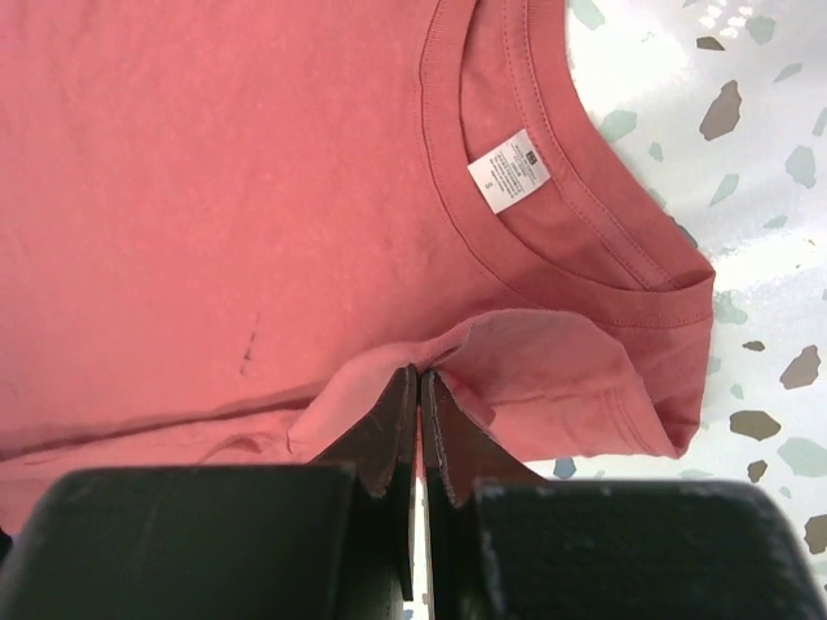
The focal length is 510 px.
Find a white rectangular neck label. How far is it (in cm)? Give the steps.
Location: (509, 171)
Opposite edges: (480, 191), (536, 155)
Size in pixels = sqrt((536 - 480)**2 + (191 - 155)**2) = 67 px
True size ~ 3.0 cm
Distance from the camera = focal length * true size / size in pixels = 510 * 3.0 / 67 = 22.8 cm
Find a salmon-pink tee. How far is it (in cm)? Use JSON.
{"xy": [251, 226], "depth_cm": 29.9}
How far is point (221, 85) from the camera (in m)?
0.274
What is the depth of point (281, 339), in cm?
32.1
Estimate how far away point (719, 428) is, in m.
0.249
